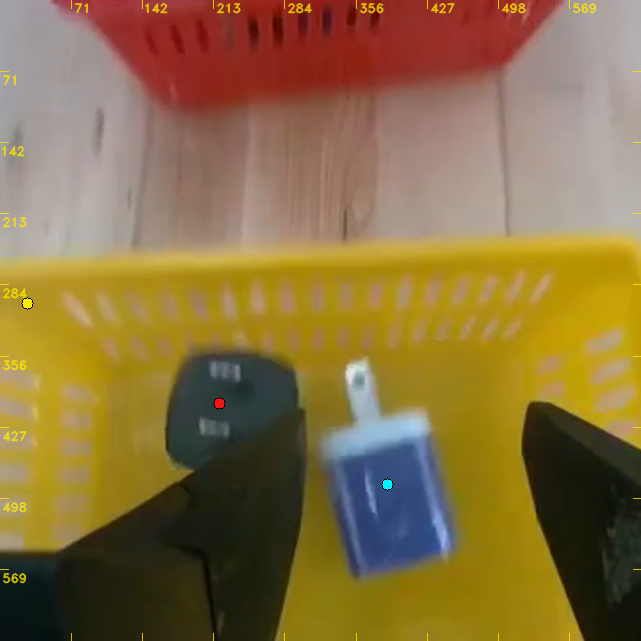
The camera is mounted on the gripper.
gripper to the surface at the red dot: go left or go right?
Left.
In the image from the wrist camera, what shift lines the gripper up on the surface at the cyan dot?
0.006 m left, 0.026 m down.
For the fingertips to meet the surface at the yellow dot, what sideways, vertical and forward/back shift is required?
0.086 m left, 0.017 m up, 0.024 m forward.
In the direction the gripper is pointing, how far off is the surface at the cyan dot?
0.018 m.
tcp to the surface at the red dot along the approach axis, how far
0.021 m.
